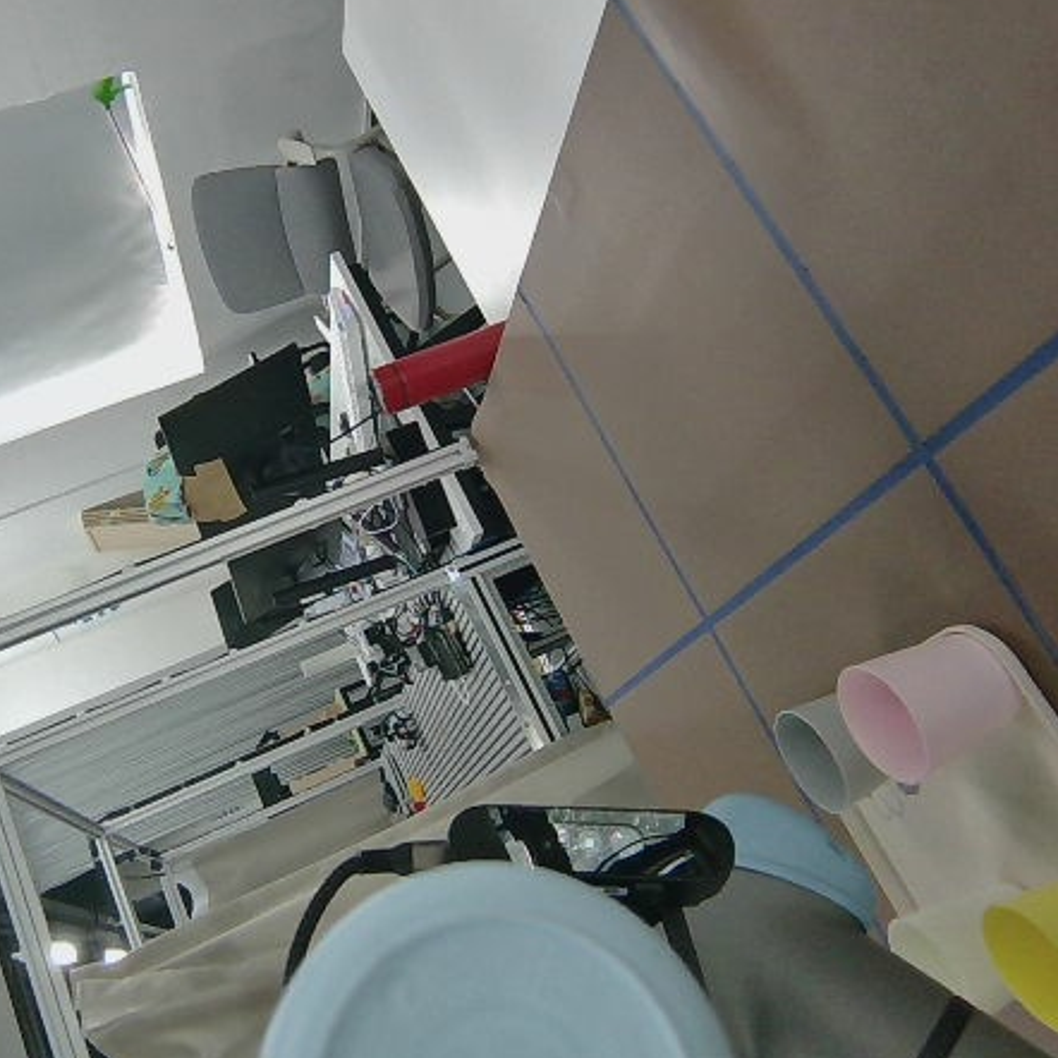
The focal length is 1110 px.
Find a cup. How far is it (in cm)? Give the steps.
Pixel: (922, 702)
Edge pixels: (858, 742), (992, 653)
Size in pixels = sqrt((992 - 858)^2 + (742 - 653)^2) = 161 px
Actual size ≈ 9.6 cm
Depth = focal length * actual size / size in pixels = 1110 * 9.6 / 161 = 66.2 cm
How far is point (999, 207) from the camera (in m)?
0.554
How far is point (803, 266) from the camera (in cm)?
71.8
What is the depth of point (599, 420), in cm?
110.9
